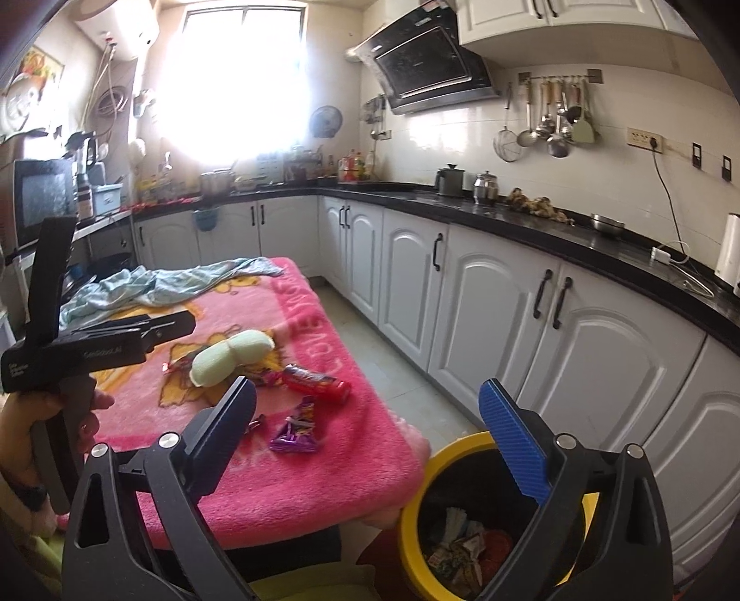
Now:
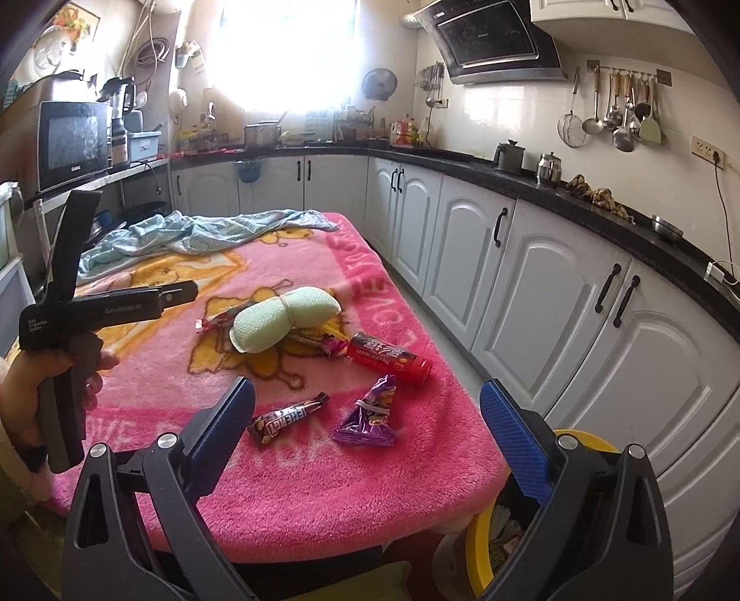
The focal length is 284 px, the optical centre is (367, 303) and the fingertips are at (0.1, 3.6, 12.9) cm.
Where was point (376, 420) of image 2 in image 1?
[302, 432]
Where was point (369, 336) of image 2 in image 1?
[300, 366]
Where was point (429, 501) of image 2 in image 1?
[346, 494]
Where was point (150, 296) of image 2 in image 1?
[131, 336]
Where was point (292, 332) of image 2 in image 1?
[238, 368]
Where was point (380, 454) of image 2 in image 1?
[306, 458]
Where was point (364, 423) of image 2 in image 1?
[292, 435]
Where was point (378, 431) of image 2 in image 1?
[303, 440]
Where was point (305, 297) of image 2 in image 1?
[244, 339]
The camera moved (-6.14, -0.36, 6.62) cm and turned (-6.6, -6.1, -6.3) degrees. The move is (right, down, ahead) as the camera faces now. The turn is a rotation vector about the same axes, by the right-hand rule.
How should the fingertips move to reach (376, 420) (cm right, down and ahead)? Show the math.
Match in image 1: (302, 432)
Lens distortion: too large to triangulate
Depth ~ 23.2 cm
Right of the camera ~ 0.8 cm
Down from the camera ~ 10.2 cm
From the fingertips = (right, down, depth) - fingertips = (0.8, 10.2, 23.2) - (0.1, 3.6, 12.9) = (0.7, 6.6, 10.3) cm
Between the fingers? no
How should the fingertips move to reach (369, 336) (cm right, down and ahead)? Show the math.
Match in image 1: (300, 366)
Lens distortion: too large to triangulate
Depth ~ 31.2 cm
Right of the camera = (x - centre x) * depth / focal length = (369 - 367) * 31.2 / 284 = 0.2 cm
Down from the camera = (y - centre y) * depth / focal length = (336 - 303) * 31.2 / 284 = 3.6 cm
From the fingertips = (right, down, depth) - fingertips = (0.2, 3.6, 31.2) - (0.1, 3.6, 12.9) = (0.1, 0.0, 18.3) cm
Between the fingers? no
